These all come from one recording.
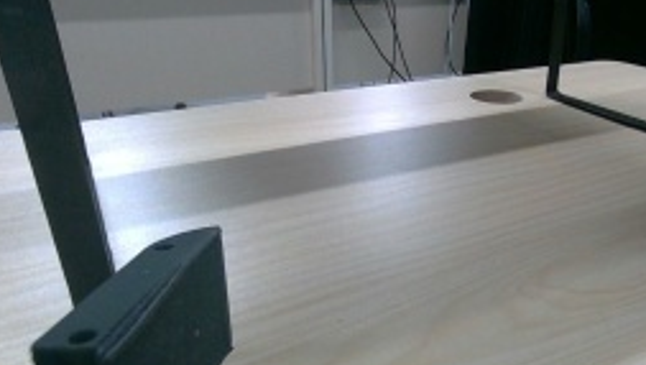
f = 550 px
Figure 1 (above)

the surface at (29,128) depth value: 0.21 meters.
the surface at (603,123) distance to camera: 0.46 meters.
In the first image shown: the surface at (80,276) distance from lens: 0.23 meters.
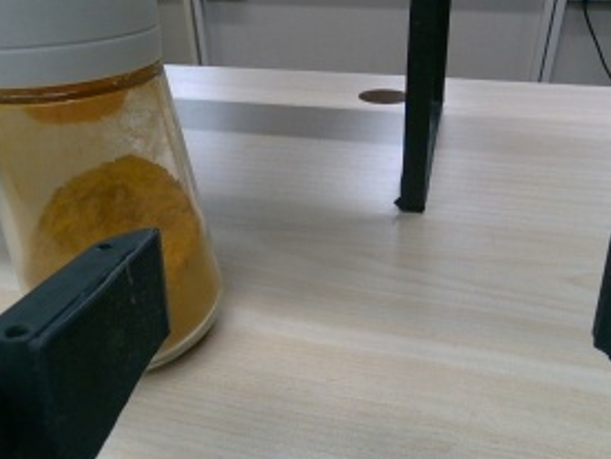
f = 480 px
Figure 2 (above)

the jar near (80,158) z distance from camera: 0.16 meters.
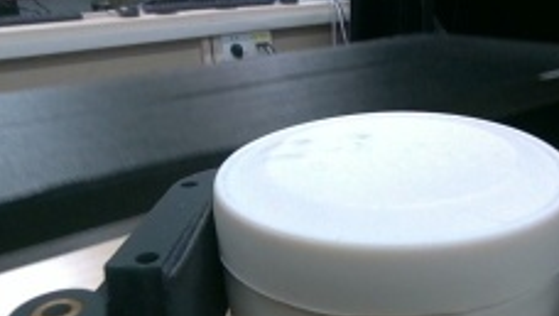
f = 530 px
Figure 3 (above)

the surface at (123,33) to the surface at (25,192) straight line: 1.41 meters.
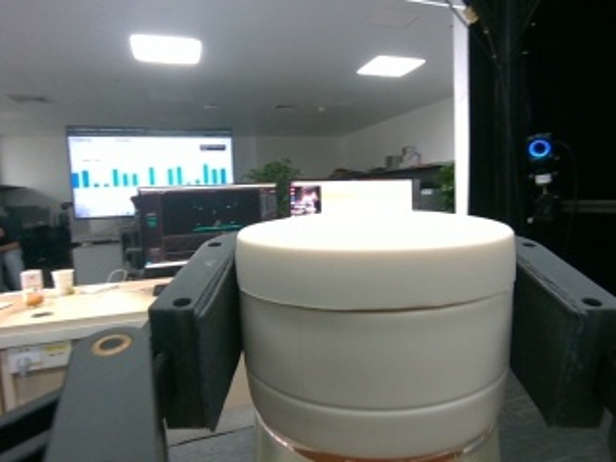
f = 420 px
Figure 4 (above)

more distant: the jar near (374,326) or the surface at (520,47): The surface at (520,47).
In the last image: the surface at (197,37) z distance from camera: 3.16 meters.
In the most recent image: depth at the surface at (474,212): 1.29 meters.
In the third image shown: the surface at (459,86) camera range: 0.25 meters.
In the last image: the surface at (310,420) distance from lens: 0.07 meters.
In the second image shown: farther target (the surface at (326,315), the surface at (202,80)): The surface at (202,80).
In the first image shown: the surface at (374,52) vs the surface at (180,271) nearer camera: The surface at (180,271).
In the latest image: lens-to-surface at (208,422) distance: 0.07 meters.
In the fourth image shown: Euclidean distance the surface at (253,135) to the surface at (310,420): 5.68 meters.
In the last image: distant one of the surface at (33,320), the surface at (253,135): The surface at (253,135).
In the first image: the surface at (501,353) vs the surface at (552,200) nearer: The surface at (501,353).
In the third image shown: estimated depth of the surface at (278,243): 0.07 meters.
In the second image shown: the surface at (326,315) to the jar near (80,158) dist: 0.12 meters.
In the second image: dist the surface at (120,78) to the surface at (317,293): 0.13 meters.
